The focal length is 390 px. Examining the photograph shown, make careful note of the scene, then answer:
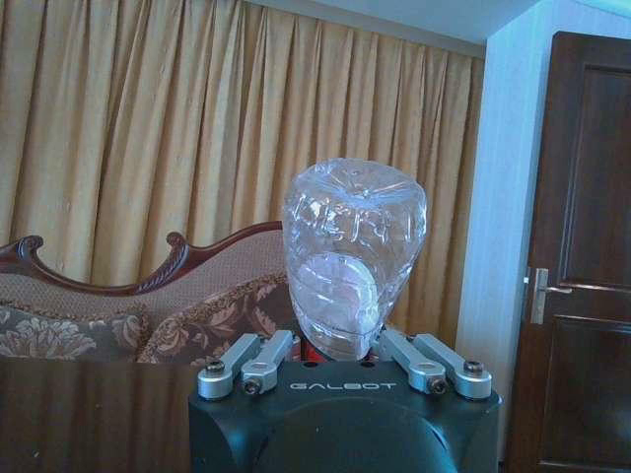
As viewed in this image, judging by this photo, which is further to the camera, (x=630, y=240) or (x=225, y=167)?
(x=225, y=167)

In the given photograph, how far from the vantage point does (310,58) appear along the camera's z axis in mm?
2377

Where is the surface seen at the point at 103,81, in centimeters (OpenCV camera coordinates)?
(-112.3, -85.2, 206.6)

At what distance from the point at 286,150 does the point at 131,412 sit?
81.64 inches

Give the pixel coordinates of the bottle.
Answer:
[352, 258]

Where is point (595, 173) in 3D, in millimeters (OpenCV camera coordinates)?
(1219, -278, 1639)

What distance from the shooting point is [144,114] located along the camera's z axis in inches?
84.76

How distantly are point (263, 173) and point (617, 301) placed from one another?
1848 mm

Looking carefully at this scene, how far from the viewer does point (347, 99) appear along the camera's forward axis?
8.011ft

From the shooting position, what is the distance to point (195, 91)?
2.191 m

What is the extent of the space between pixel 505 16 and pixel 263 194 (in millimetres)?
1592

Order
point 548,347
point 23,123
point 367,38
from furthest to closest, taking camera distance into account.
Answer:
point 367,38 > point 23,123 > point 548,347

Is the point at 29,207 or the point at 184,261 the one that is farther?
the point at 29,207

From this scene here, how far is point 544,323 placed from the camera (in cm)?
163.0

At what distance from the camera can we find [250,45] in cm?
228.8

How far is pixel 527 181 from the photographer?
5.702ft

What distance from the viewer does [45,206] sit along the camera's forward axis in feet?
6.739

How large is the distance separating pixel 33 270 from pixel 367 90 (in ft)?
6.689
